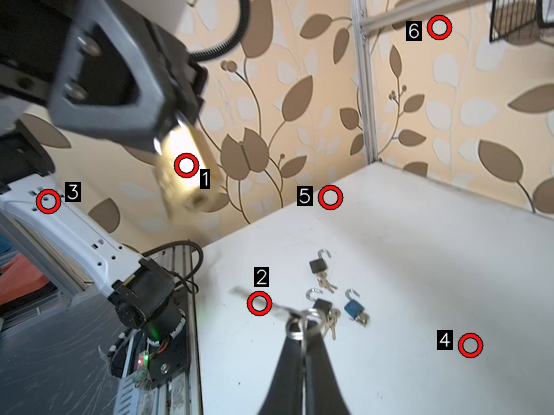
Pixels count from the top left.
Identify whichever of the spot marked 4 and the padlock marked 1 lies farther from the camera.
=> spot marked 4
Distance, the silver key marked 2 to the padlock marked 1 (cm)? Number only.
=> 44.8
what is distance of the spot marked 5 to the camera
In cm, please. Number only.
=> 74.0
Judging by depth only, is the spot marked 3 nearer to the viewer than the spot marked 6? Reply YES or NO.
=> YES
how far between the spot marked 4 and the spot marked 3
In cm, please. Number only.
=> 63.5
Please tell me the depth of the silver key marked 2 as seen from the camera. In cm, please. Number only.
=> 48.6
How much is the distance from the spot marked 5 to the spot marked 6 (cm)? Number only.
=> 48.8
